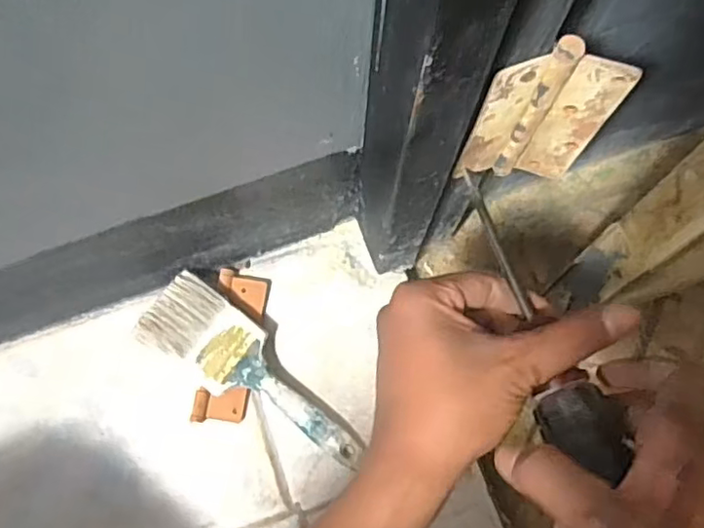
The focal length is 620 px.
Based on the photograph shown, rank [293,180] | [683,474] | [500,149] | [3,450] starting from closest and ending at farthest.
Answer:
[683,474] → [500,149] → [293,180] → [3,450]

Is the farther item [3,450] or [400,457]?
[3,450]

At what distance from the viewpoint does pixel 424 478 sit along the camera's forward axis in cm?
30.0

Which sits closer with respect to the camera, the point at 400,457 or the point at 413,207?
the point at 400,457

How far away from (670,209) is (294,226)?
0.262 meters

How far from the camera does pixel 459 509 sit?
476mm

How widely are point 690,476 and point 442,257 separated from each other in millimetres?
313

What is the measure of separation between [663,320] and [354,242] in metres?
0.273

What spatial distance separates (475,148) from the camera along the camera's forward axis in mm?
369

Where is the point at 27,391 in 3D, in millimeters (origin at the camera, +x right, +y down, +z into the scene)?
(-263, 103, 490)

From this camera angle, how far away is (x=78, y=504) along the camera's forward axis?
469mm

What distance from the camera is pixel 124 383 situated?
0.487 m

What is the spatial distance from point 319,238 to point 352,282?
0.158 feet

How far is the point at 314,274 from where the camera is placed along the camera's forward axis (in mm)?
525

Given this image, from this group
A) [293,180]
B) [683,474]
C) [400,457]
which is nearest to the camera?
[683,474]

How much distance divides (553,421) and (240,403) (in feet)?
0.837

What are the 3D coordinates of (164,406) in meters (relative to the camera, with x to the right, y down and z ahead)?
(-0.147, 0.111, 0.478)

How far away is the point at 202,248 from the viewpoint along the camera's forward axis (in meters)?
0.472

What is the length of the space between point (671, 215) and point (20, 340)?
1.581 ft

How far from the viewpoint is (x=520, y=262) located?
0.571m

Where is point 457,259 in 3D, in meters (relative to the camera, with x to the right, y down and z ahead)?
(0.093, -0.004, 0.561)

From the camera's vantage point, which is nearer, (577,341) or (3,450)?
(577,341)

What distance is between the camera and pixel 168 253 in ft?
1.514
